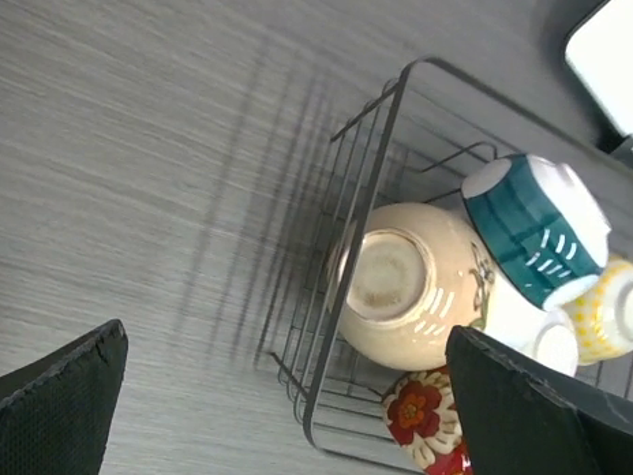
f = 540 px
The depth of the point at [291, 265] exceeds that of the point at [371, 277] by eighty-three millimetres.
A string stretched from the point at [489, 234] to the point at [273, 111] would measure one hundred eighty millimetres.
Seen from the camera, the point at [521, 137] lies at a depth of five hundred thirty-two millimetres.
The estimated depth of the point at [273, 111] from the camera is four hundred seven millimetres.
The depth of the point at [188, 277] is three hundred seventy-five millimetres.
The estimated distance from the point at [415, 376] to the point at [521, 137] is two hundred eighty-seven millimetres.
